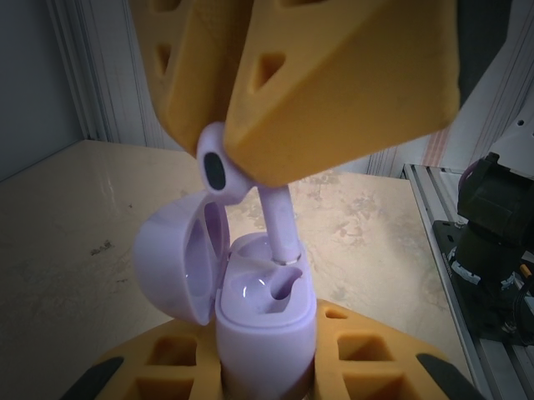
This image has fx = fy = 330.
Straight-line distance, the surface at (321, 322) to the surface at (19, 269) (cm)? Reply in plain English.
45 centimetres
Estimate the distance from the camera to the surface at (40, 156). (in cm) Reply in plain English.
Close to 74 centimetres.
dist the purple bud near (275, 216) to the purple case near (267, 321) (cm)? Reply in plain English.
Close to 2 centimetres.
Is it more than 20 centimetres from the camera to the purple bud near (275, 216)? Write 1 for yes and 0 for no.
0
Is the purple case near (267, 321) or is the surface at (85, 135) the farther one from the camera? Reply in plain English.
The surface at (85, 135) is further.
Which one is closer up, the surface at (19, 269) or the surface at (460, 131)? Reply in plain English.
It looks like the surface at (19, 269) is nearer.
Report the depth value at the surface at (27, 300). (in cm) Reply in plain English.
Looks like 35 centimetres.
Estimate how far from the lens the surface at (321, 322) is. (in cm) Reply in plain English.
Depth: 7 centimetres.
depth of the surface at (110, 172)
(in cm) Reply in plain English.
Roughly 61 centimetres from the viewpoint.
